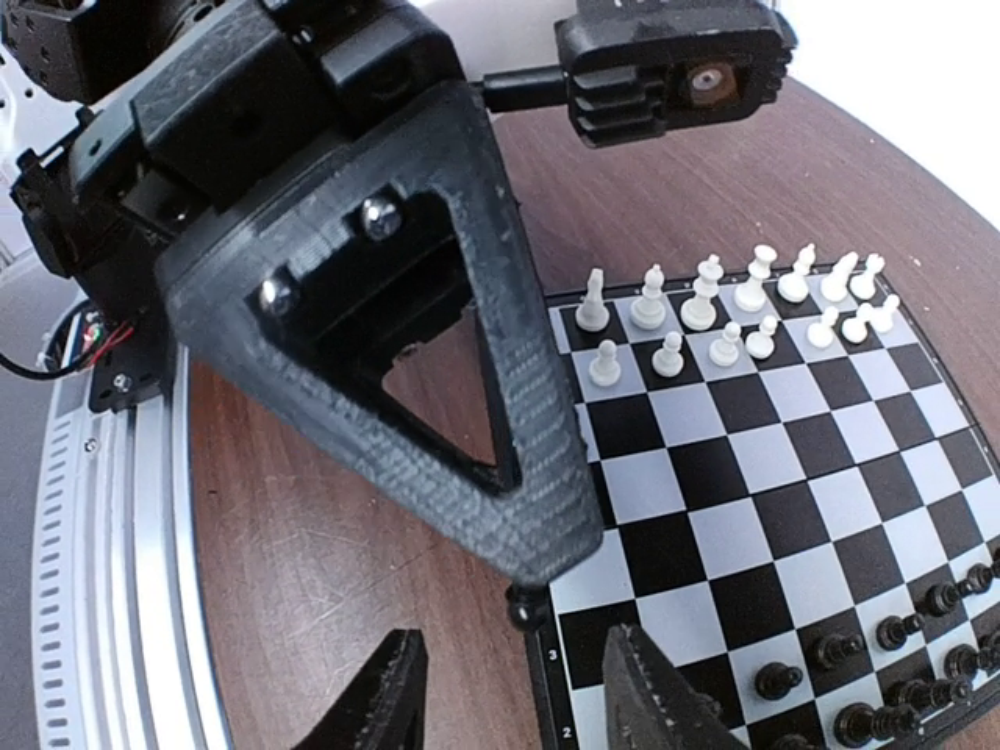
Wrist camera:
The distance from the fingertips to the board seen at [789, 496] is 6.9 inches.
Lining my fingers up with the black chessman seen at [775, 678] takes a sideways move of 4.0 inches to the right.
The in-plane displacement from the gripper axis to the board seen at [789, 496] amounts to 4.9 inches to the right and 2.0 inches down.
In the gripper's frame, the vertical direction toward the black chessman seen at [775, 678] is down.
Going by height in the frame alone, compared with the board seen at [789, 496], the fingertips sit lower.
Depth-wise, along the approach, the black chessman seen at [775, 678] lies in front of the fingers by 1.5 inches.
